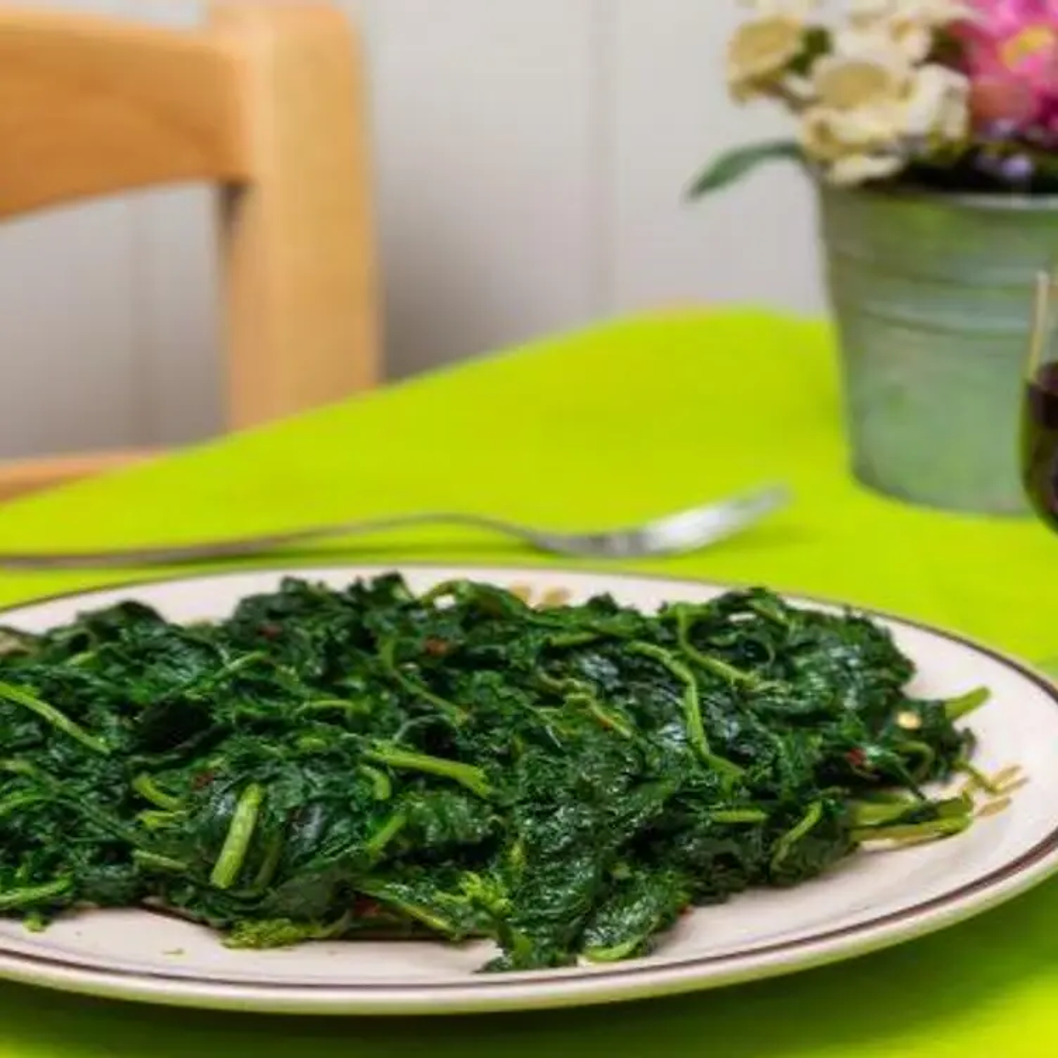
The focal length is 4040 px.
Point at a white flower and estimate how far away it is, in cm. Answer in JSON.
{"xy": [861, 79], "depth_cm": 150.7}
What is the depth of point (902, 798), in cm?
122.0
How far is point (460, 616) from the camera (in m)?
1.293
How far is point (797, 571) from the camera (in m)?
1.503
